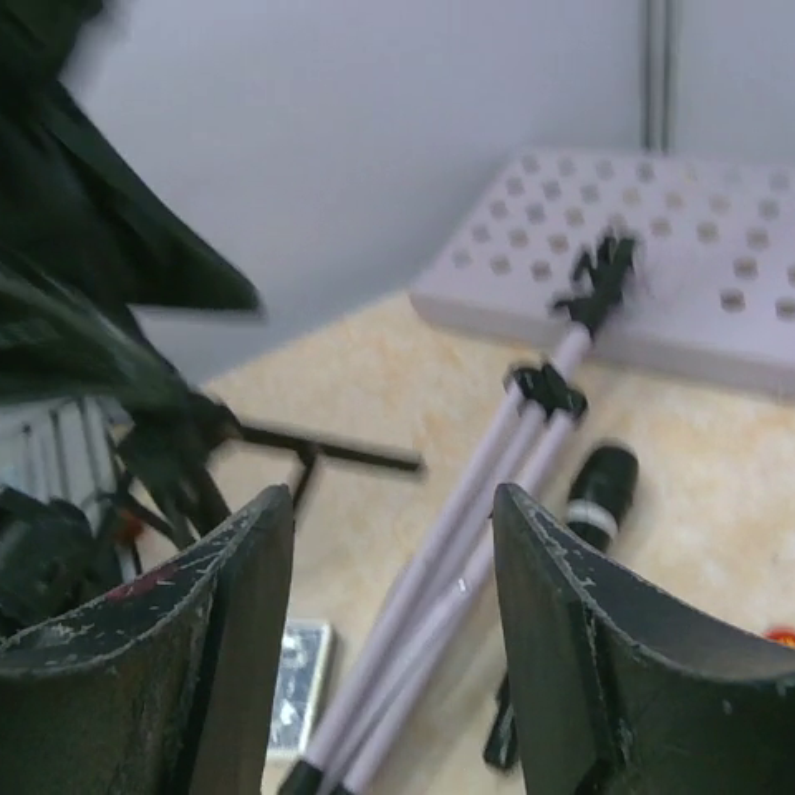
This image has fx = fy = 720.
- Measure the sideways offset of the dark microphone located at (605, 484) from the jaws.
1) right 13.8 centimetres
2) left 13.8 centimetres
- 1) right 13.8 centimetres
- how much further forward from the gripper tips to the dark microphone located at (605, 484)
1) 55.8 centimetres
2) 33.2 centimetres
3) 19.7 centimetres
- 3) 19.7 centimetres
